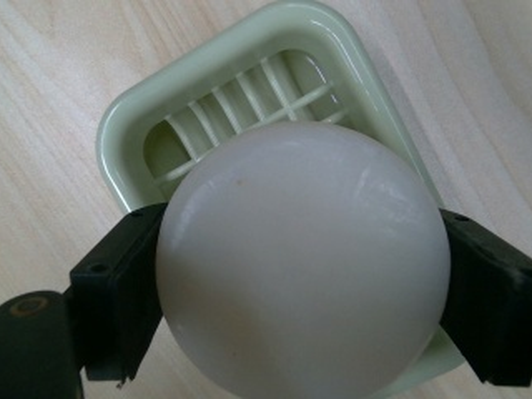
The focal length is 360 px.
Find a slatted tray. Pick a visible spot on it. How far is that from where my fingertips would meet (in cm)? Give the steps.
Where the fingertips would meet: at (285, 220), depth ~ 11.2 cm
Slatted tray: at (123, 117), depth ~ 10.6 cm
Ahead = object depth - fingertip depth = 10.6 - 11.2 = -0.6 cm
Right of the fingertips ~ -4.8 cm
Down from the fingertips ~ -3.1 cm
Total distance = sqrt(ahead**2 + right**2 + down**2) = sqrt((-0.6)**2 + (-4.8)**2 + (-3.1)**2) = 5.7 cm
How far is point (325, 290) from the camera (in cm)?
7.3
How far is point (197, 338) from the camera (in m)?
0.08
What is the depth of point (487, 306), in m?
0.07
